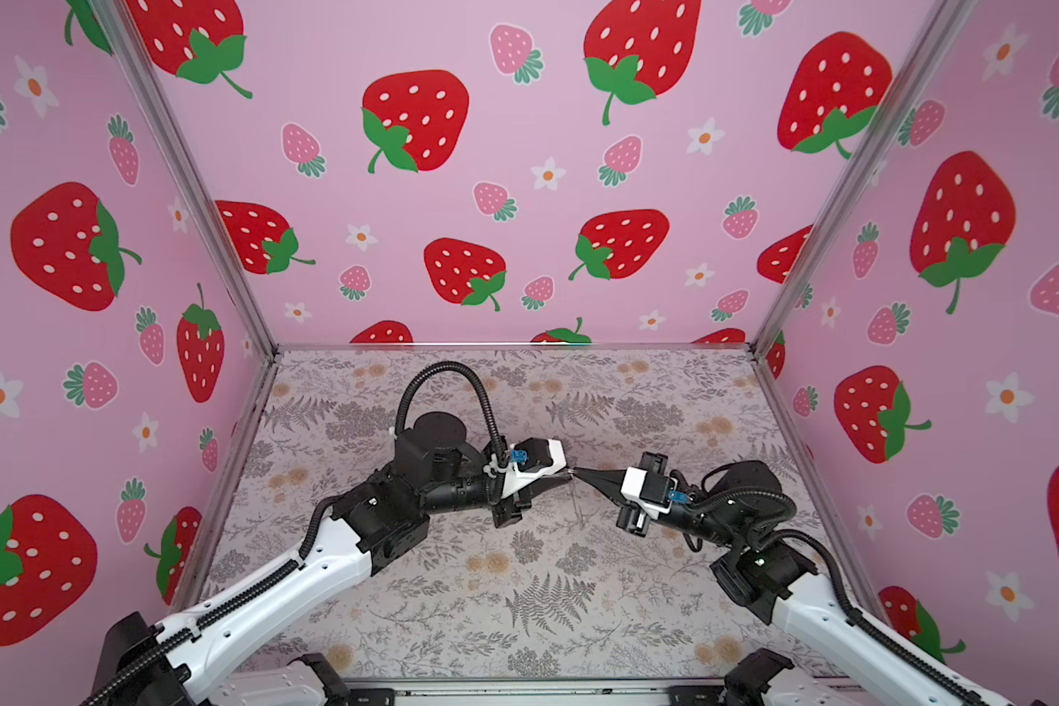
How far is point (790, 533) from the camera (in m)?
0.59
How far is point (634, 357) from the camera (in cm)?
123.4
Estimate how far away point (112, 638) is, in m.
0.42
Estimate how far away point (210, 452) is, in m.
1.03
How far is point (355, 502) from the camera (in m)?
0.54
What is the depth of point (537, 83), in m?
0.84
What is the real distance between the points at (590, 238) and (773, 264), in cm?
41.2
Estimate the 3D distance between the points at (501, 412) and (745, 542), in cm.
62.5
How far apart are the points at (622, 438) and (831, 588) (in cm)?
55.8
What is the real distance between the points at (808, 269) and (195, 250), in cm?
124.3
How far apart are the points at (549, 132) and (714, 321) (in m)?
0.61
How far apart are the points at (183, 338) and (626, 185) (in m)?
0.87
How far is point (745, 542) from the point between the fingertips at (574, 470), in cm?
20.6
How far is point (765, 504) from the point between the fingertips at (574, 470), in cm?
21.6
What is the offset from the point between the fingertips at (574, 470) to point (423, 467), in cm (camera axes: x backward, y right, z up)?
13.0, -17.5, 2.1
